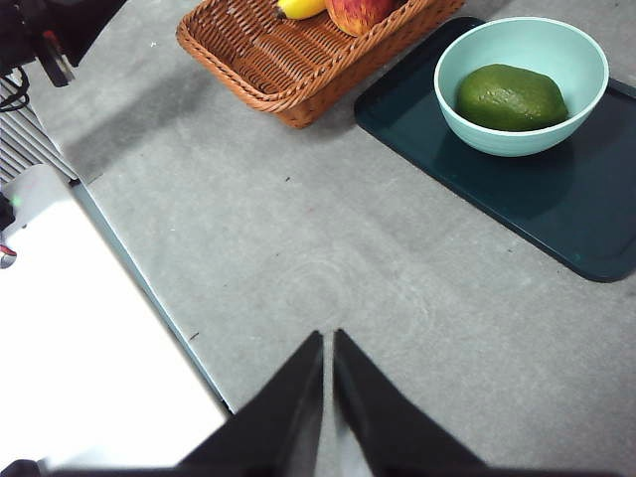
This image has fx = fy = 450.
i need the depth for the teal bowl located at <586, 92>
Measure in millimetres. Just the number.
330
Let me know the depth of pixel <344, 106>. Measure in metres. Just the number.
0.440
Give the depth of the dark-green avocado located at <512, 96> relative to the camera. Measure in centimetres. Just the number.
33.1
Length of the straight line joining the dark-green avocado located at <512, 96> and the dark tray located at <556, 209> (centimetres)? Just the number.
9.0
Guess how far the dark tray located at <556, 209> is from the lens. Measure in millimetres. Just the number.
334
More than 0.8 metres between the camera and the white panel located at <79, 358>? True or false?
false
